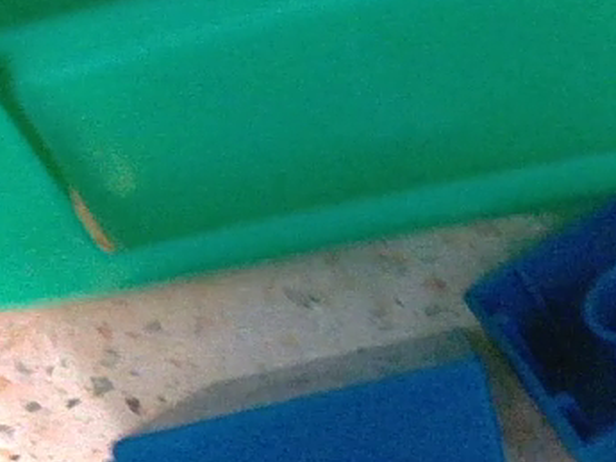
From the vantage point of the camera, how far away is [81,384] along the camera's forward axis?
104mm

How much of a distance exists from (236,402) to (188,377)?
27mm

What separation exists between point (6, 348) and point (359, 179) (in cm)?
7.0

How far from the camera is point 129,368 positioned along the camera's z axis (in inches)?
4.05

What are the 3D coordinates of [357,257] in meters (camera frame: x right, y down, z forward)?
(0.007, 0.004, 0.098)

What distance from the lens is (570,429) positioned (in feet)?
0.20

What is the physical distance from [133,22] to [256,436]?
0.04 metres

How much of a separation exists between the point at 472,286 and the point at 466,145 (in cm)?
3.1

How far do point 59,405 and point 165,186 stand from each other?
5.8cm

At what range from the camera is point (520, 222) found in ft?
0.31

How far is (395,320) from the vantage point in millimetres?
97

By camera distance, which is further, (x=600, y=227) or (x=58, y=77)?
(x=600, y=227)

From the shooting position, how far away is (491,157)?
0.06m

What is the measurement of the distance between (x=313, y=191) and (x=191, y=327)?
4.6cm

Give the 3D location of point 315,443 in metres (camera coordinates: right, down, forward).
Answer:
(0.001, 0.020, 0.066)

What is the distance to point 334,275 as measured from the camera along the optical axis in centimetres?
9.8

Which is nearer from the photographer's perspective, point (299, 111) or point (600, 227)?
point (299, 111)

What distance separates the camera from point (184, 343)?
4.00 inches

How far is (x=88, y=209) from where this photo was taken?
63 millimetres

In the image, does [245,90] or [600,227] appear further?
[600,227]

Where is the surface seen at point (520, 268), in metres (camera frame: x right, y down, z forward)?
(0.026, 0.005, 0.083)
